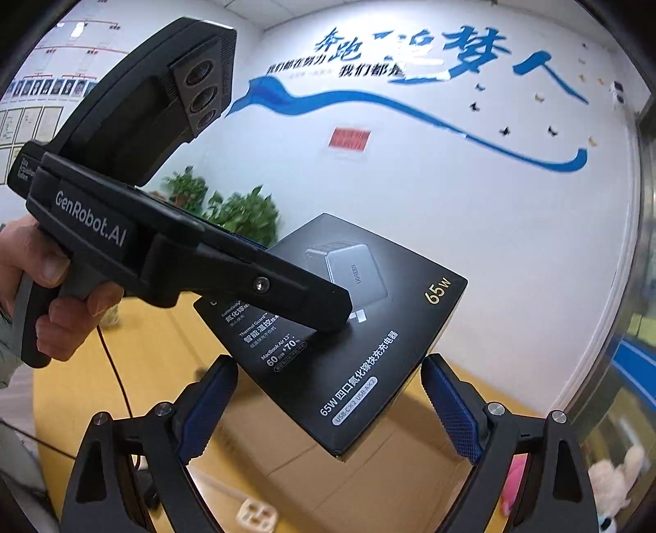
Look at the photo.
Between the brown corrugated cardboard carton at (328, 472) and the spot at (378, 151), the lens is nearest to the brown corrugated cardboard carton at (328, 472).
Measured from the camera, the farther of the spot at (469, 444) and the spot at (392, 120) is the spot at (392, 120).
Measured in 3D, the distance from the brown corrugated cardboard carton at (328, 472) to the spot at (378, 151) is 119 centimeters.
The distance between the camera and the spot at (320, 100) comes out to 124 centimeters.
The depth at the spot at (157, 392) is 35 centimeters.
